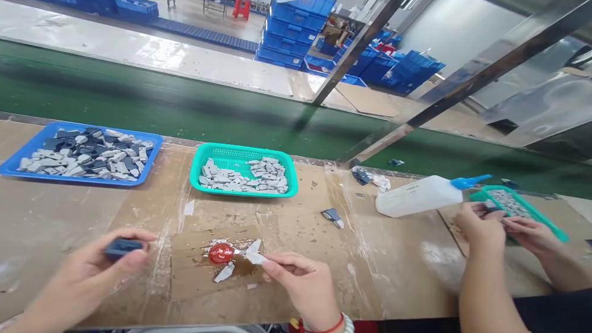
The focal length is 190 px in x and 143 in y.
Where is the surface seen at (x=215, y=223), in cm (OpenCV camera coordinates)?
(-14.7, 14.1, 32.2)

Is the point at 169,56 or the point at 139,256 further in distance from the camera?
the point at 169,56

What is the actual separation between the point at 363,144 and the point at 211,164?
0.375m

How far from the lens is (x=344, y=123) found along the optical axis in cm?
84.2

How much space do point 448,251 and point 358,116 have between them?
0.682 meters

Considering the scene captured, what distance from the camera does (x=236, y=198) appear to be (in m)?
0.375

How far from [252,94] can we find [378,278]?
0.791 meters

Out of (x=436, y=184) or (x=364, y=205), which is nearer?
(x=436, y=184)

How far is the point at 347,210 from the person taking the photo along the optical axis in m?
0.492

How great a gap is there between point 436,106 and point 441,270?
1.497ft

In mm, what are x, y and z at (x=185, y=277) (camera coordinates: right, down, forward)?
(-164, 222, 248)

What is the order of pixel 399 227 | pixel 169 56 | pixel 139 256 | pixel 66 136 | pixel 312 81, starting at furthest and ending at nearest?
pixel 312 81 > pixel 169 56 > pixel 399 227 > pixel 66 136 > pixel 139 256

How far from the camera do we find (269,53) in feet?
5.704

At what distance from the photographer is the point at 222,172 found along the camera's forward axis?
15.04 inches

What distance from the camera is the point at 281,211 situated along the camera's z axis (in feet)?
1.328

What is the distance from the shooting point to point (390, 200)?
1.653ft

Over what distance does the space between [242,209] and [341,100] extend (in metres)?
0.881

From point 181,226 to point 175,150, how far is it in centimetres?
22.6

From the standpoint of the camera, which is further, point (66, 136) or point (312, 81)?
point (312, 81)

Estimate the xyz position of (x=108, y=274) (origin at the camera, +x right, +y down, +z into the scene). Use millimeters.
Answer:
(-165, 129, 129)

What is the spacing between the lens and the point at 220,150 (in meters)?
0.404

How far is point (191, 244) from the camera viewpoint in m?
0.278

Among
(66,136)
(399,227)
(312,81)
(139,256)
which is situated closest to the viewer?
(139,256)
